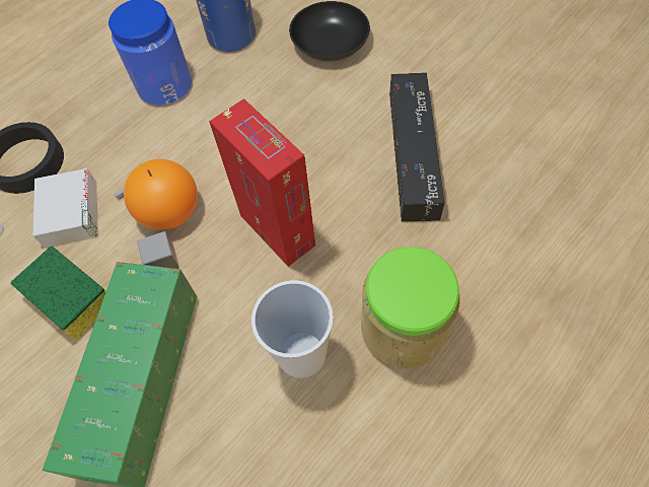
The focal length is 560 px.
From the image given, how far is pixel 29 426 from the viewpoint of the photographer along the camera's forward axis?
56.1 centimetres

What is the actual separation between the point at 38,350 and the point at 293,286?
29.9 centimetres

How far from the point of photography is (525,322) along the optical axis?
59.0 centimetres

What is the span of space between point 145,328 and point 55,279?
0.140m

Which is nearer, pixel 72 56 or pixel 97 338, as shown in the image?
pixel 97 338

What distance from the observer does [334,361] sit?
1.900ft

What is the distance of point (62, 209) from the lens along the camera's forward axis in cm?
64.9

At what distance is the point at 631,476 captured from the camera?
516 millimetres

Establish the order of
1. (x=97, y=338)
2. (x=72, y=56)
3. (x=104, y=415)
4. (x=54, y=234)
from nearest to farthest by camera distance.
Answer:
(x=104, y=415), (x=97, y=338), (x=54, y=234), (x=72, y=56)

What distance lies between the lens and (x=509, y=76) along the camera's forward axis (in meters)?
0.754

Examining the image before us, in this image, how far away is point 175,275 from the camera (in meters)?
0.556

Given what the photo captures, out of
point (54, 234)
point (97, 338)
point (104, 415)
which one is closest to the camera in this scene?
point (104, 415)

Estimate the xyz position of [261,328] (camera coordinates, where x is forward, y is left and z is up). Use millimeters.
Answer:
(511, 57, -77)

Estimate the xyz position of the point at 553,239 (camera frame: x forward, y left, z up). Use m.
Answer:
(0.635, -0.257, 0.004)

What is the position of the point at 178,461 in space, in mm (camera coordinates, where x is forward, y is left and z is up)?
(539, 139, -208)

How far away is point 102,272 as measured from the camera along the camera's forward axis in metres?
0.640

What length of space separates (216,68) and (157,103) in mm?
99

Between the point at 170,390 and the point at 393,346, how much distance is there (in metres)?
0.232

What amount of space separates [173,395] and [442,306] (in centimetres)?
28.5

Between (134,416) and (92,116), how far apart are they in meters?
0.438

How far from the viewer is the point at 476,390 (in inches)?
22.01

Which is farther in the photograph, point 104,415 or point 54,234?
point 54,234
